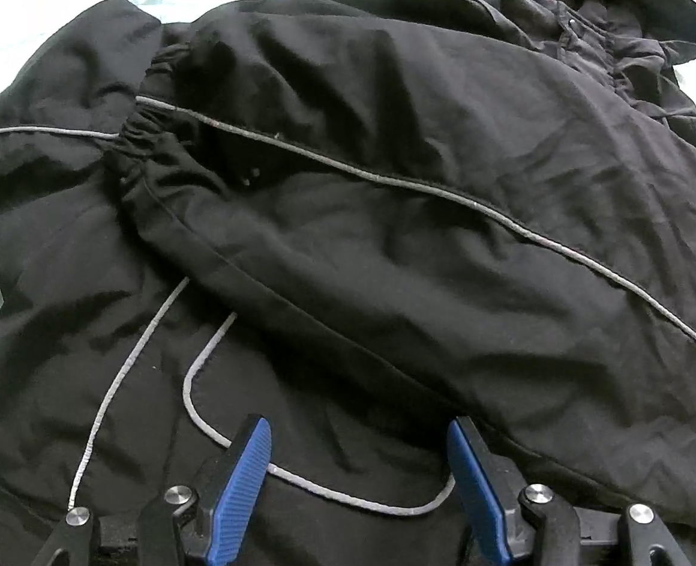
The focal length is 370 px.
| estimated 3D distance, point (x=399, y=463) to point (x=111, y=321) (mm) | 134 |
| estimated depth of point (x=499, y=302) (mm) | 127 |
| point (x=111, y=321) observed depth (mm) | 137 |
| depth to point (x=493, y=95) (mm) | 153 |
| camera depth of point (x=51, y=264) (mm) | 140 |
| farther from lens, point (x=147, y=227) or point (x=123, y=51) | point (x=123, y=51) |
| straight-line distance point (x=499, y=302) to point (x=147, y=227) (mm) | 150 |
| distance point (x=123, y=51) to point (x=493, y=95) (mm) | 255 |
